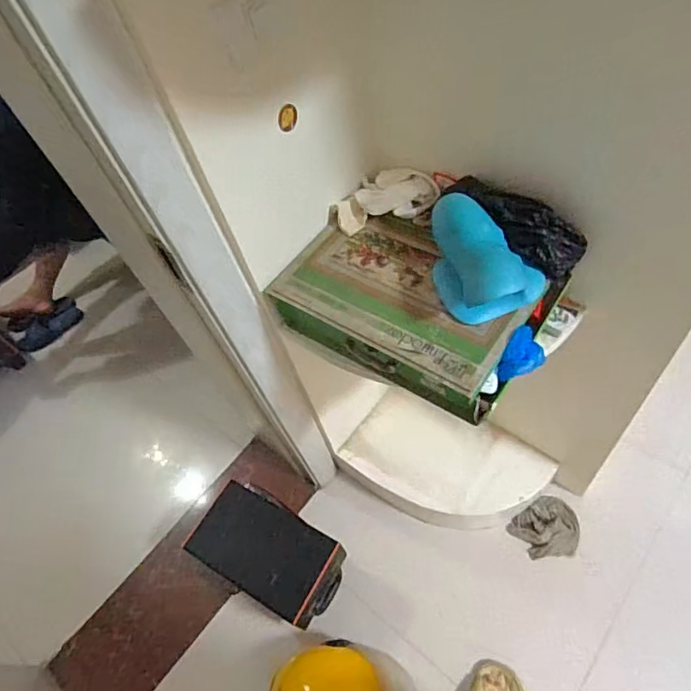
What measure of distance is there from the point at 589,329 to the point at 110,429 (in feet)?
5.388

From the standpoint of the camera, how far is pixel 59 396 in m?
1.812

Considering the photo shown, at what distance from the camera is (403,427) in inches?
52.01

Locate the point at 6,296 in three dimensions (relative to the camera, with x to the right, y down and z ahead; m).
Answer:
(-1.224, -0.177, 1.828)

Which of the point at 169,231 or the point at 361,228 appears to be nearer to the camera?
the point at 169,231

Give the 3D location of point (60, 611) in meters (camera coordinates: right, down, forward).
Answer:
(-1.005, 0.936, 1.784)

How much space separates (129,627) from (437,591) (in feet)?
2.568

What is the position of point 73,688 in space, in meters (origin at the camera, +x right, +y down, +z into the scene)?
(-0.667, 0.841, 1.244)

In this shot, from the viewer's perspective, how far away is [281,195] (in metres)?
0.780

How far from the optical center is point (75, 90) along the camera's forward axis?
1.717 feet

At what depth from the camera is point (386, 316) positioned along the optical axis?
0.766 metres

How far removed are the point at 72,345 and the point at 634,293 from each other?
68.20 inches

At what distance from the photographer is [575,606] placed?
117.6 centimetres

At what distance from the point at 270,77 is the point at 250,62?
0.123ft

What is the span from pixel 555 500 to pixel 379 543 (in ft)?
1.516

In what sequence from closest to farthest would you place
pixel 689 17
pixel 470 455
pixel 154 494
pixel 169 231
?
pixel 169 231 < pixel 689 17 < pixel 470 455 < pixel 154 494

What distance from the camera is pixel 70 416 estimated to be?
1.830 meters

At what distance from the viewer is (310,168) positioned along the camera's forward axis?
800 mm

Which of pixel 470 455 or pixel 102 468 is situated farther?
pixel 102 468

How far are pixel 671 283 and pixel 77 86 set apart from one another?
102.1 centimetres

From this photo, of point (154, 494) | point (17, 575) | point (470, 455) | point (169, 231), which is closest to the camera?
point (169, 231)

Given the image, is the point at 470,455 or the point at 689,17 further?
the point at 470,455

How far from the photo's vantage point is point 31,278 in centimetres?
185.5
